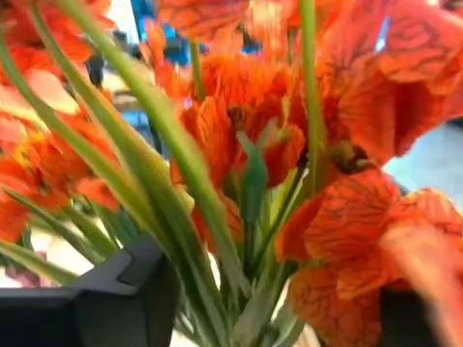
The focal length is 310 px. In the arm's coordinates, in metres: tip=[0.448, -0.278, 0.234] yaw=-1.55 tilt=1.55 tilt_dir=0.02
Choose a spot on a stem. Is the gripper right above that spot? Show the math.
Stem: pixel (316, 135)
Going straight down, the gripper lands at: (245, 223)
Gap right in the picture ≈ 0.018 m
Gap up in the picture ≈ -0.016 m, after correcting for the viewing angle (in raw pixels, the point is above the landing spot)
Picture right, in the arm's axes = (cos(yaw), sin(yaw)) = (cos(-1.55), sin(-1.55)) = (0.021, -1.000)
Picture up, in the arm's axes = (-sin(yaw), cos(yaw)) = (1.000, 0.021)
Move = gap right × picture right + gap up × picture up = 0.018 × (0.021, -1.000) + (-0.016) × (1.000, 0.021) = (-0.016, -0.018) m
New position = tip + move = (0.448, -0.278) + (-0.016, -0.018) = (0.432, -0.296) m
Distance to move = √((-0.016)² + (-0.018)²) = 0.024 m
Lined up (within 0.02 m)? 0.024 ≥ 0.02, so no
